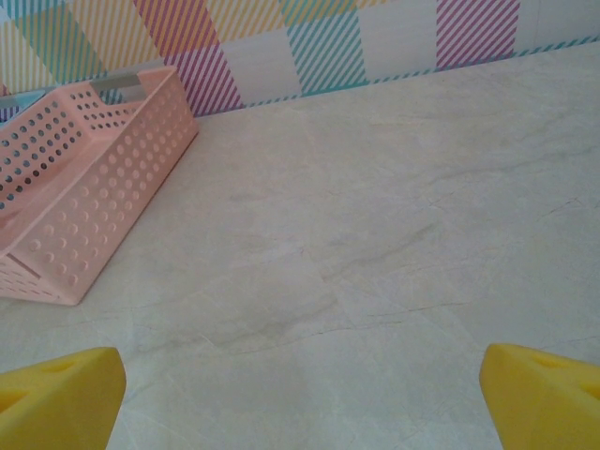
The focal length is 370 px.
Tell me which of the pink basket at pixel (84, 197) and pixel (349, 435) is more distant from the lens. the pink basket at pixel (84, 197)
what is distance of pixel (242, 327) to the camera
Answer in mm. 263mm
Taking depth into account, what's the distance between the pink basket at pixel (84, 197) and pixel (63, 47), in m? 0.313m
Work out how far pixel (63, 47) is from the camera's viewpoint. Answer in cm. 49.6cm
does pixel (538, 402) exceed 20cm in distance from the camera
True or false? false
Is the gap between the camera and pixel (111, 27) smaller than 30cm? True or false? false
